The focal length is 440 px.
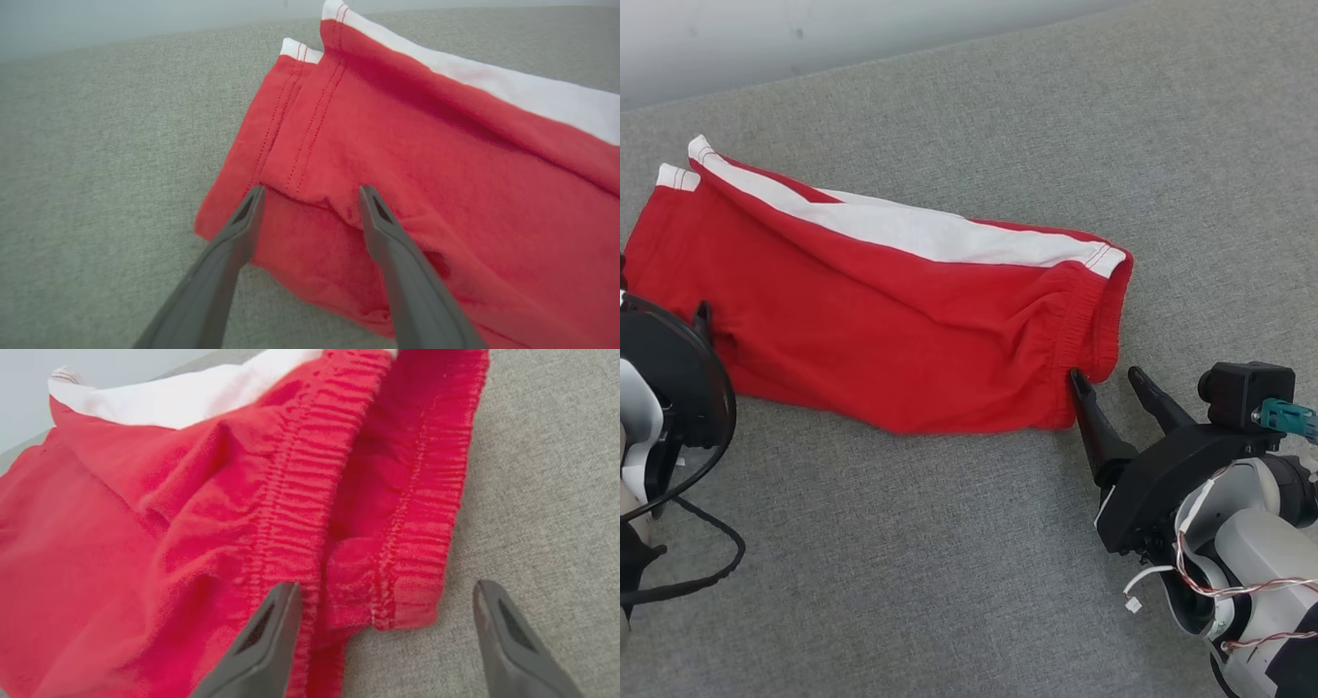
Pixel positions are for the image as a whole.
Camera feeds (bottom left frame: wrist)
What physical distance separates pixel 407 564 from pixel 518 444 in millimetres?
67

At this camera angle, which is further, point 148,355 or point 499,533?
point 148,355

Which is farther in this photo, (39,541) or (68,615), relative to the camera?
(39,541)

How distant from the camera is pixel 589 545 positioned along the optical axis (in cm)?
10.8

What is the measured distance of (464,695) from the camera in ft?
0.338

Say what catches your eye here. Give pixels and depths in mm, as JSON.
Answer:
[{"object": "elastic waistband", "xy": [375, 451], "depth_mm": 124}]

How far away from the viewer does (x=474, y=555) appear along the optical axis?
123 mm

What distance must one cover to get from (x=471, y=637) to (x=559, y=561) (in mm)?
33

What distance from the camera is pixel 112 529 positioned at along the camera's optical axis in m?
0.188

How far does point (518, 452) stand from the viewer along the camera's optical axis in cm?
13.6

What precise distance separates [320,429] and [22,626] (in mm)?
146

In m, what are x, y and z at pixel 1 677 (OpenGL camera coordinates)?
(-0.110, -0.056, -0.174)

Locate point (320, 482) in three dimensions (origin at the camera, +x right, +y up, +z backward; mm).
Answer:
(3, 10, -108)

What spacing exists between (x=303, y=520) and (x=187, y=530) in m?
0.033

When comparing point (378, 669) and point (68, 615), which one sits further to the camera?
point (68, 615)

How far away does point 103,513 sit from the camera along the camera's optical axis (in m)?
0.196

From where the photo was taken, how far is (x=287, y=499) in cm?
11.0

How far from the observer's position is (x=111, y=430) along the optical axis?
0.217 metres
